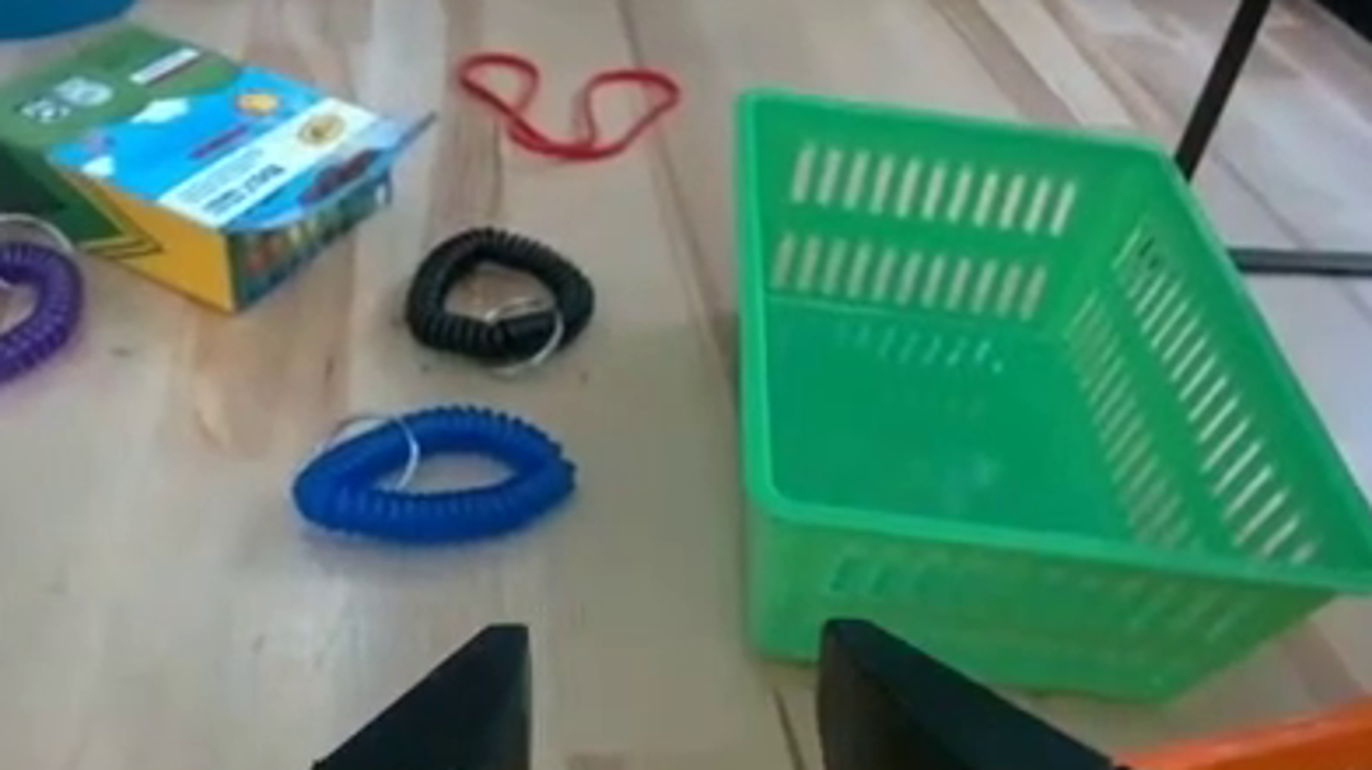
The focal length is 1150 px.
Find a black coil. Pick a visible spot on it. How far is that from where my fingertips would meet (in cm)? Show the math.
Where the fingertips would meet: pixel (708, 691), depth ≈ 10.9 cm
Black coil: pixel (509, 341), depth ≈ 28.9 cm
Ahead = object depth - fingertip depth = 28.9 - 10.9 = 18.0 cm
Right of the fingertips ≈ -3.3 cm
Down from the fingertips ≈ -5.7 cm
Distance = √(ahead² + right² + down²) = √(18.0² + (-3.3)² + (-5.7)²) = 19.2 cm
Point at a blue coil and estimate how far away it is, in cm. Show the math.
Position in the image: (344, 498)
Opposite edges: (299, 476), (572, 476)
Span in the image = 572 - 299 = 273 px
Actual span ≈ 5.9 cm
Distance = focal length · actual span / span in the image = 1150 · 5.9 / 273 = 24.9 cm
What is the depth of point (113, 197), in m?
0.288
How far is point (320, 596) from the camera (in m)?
0.237
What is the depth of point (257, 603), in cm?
23.4
